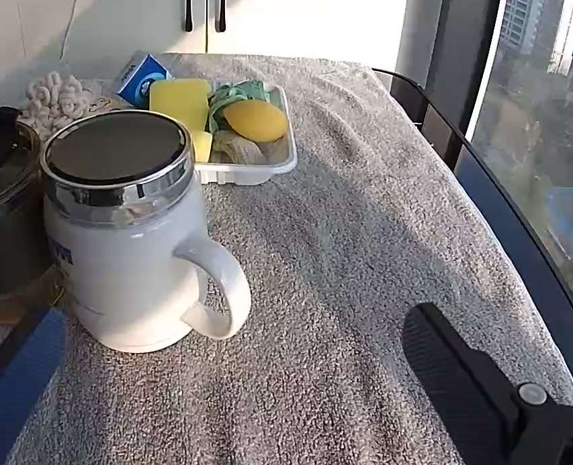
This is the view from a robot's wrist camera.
nearest to cam (the spot at pixel x=391, y=85|the spot at pixel x=382, y=307):
spot at pixel x=382, y=307
3D distance between the spot at pixel x=498, y=445 and the spot at pixel x=382, y=307 (centimeters):
21.5
shallower of the spot at pixel x=550, y=200 and the spot at pixel x=60, y=272:
spot at pixel x=60, y=272
viewer distance to the spot at pixel x=498, y=445 (centimeters):
6.2
the spot at pixel x=154, y=162-the spot at pixel x=371, y=73 closer to camera:
spot at pixel x=154, y=162
